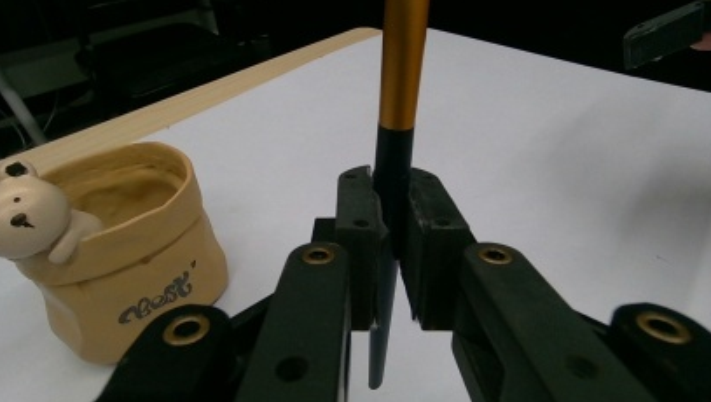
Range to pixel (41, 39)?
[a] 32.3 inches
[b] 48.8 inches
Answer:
b
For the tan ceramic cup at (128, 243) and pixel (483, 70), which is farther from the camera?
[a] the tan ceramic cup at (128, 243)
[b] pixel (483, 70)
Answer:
b
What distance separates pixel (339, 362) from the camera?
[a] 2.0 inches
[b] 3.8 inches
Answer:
a
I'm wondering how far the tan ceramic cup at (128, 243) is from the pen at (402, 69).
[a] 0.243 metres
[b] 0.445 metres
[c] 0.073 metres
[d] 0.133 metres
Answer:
d
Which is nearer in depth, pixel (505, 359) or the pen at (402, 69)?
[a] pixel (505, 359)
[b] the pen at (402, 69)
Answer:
a
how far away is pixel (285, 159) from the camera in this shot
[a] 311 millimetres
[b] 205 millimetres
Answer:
a
